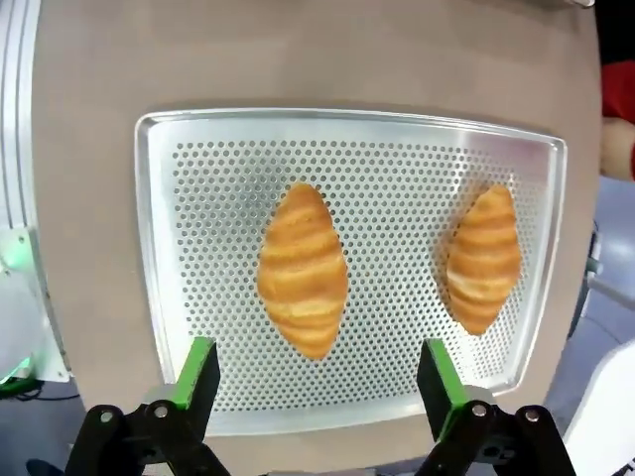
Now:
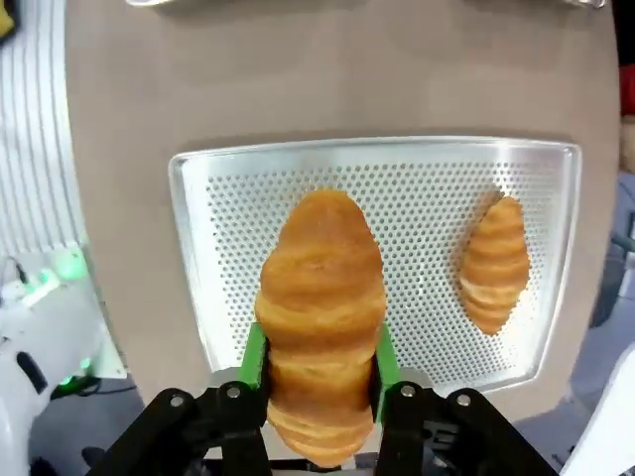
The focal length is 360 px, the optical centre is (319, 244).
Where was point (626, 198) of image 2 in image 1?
hidden
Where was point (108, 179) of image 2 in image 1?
[66, 141]
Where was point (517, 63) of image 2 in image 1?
[506, 54]
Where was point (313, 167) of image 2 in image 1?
[294, 138]
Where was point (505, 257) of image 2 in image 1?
[496, 247]
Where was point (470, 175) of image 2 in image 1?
[459, 160]
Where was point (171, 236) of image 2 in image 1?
[128, 209]
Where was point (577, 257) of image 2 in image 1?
[561, 257]
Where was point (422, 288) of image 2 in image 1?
[405, 281]
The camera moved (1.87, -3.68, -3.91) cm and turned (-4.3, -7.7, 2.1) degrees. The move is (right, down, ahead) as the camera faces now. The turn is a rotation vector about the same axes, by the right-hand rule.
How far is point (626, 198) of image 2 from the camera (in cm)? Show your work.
In image 1: hidden, so can't triangulate
Estimated depth ≈ 127.1 cm
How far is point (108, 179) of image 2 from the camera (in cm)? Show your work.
In image 1: (66, 141)
Lens distortion: too large to triangulate
Estimated depth ≈ 29.9 cm
